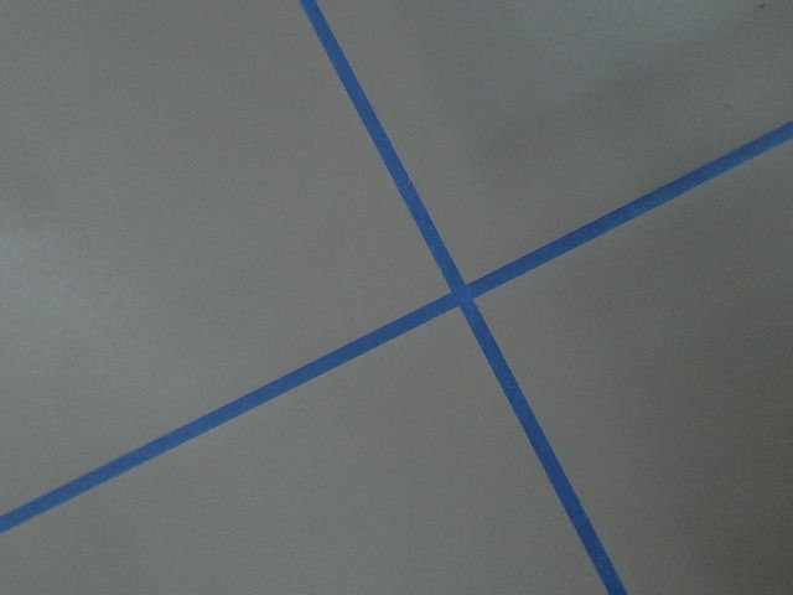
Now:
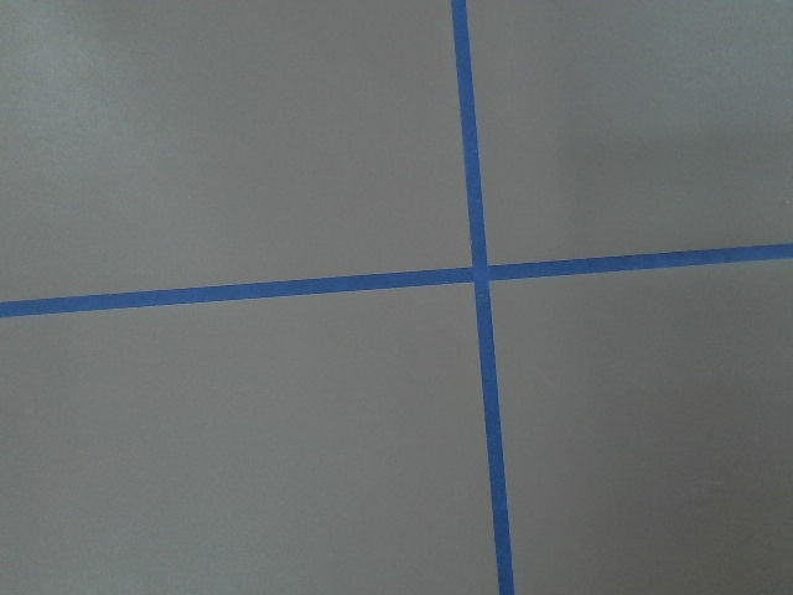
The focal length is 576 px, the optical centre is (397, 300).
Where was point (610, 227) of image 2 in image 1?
[568, 199]
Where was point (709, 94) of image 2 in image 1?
[608, 36]
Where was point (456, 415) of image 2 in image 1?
[497, 443]
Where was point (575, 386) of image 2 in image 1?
[602, 366]
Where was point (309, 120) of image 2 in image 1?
[243, 219]
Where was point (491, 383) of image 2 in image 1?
[517, 397]
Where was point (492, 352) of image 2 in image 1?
[506, 366]
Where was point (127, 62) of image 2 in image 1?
[58, 236]
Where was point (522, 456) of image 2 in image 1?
[579, 458]
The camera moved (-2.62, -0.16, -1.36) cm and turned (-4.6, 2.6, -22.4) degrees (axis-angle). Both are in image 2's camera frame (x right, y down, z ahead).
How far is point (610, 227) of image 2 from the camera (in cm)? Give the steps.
Match in image 1: (568, 199)
Lens distortion: small
Without the rotation = (568, 199) rotated by (4.6, -2.6, 22.4) degrees = (577, 222)
Disparity in x = 577 - 610 = -33 px
Pixels from centre = 577 - 397 = 180 px
Depth = (focal length * move right - pixels from centre * move ahead) / disparity = (576 * (-2.62) - 180 * (-1.36)) / (-33) = (-1509.12 - (-244.8)) / (-33) = -1264.32 / (-33) = 38.3 cm
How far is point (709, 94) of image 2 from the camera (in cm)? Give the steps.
Match in image 1: (608, 36)
Lens distortion: small
Without the rotation = (608, 36) rotated by (4.6, -2.6, 22.4) degrees = (680, 84)
Disparity in x = 680 - 709 = -29 px
Pixels from centre = 680 - 397 = 283 px
Depth = (focal length * move right - pixels from centre * move ahead) / disparity = (576 * (-2.62) - 283 * (-1.36)) / (-29) = (-1509.12 - (-384.88)) / (-29) = -1124.24 / (-29) = 38.8 cm
